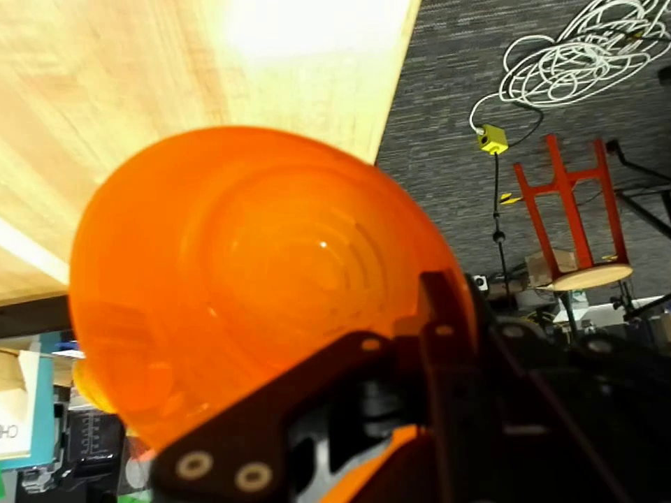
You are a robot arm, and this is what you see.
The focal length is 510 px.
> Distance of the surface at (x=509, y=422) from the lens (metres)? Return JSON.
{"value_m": 0.107}
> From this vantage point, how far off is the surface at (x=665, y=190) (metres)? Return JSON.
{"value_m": 2.754}
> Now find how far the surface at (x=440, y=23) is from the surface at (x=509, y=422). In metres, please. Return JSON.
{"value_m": 1.670}
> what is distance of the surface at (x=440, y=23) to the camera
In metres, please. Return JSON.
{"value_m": 1.575}
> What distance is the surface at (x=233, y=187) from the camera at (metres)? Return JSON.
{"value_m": 0.184}
